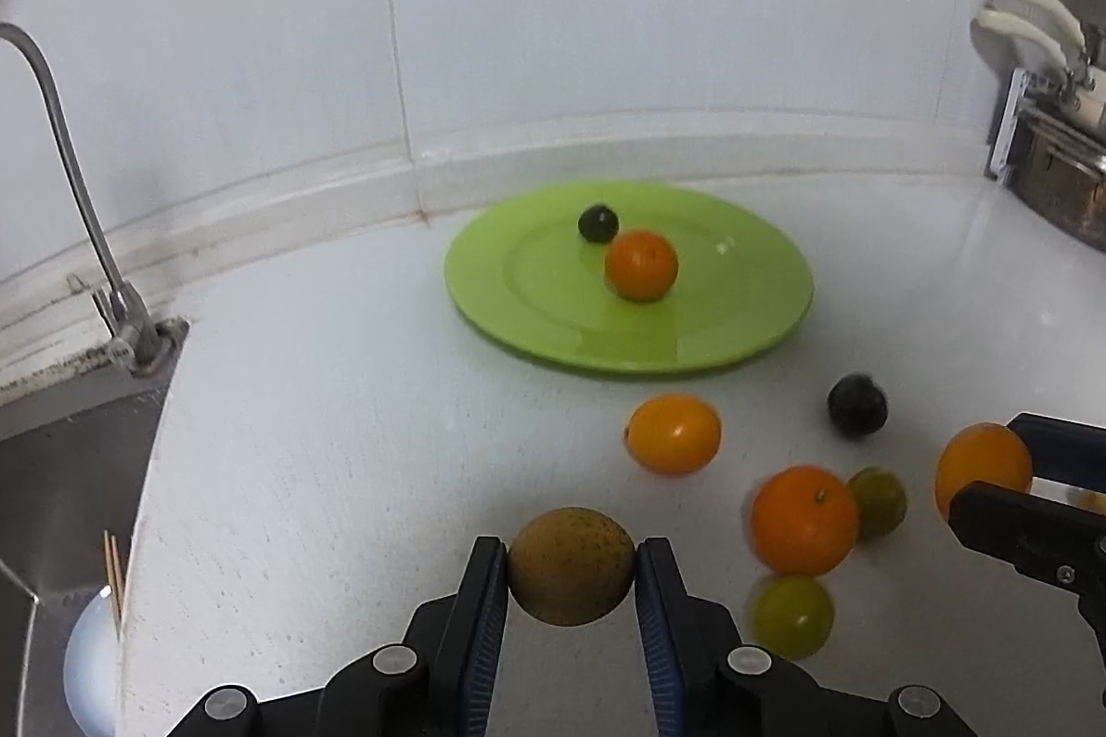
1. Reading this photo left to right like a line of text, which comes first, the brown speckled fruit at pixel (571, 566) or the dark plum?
the brown speckled fruit
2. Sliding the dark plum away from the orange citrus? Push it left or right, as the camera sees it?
right
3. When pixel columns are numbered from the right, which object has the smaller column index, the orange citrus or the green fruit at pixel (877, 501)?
the green fruit
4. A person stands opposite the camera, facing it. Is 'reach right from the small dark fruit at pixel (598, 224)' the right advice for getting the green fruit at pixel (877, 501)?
no
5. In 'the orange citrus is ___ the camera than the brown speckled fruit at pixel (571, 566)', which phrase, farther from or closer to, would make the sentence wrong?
closer to
